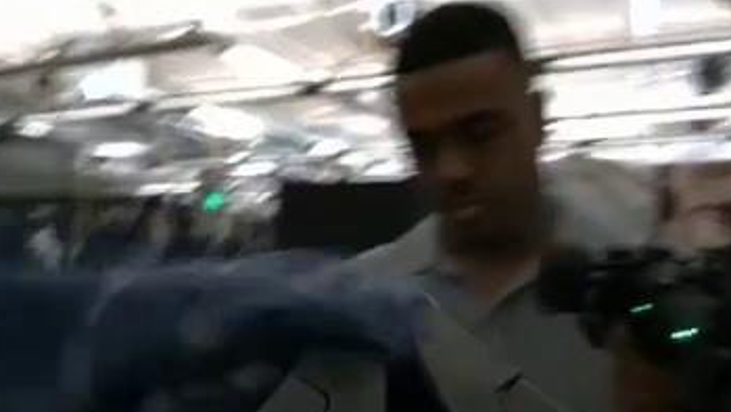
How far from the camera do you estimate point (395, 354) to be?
0.279 ft

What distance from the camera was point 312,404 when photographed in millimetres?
67

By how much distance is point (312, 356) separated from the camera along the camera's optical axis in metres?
0.080

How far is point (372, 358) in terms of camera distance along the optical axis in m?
0.080

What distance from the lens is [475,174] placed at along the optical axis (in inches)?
28.14

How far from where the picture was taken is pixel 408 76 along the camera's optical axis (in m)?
0.724

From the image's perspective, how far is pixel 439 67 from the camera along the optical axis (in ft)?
2.333

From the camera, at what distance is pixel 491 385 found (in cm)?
7.3

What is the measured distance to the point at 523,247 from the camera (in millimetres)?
738

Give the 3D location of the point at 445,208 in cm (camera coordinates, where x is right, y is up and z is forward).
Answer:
(8.5, -0.2, 73.7)

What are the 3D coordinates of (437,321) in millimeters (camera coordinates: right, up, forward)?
(10, -16, 93)

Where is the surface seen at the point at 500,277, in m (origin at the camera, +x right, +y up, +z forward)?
(0.143, -0.076, 0.733)
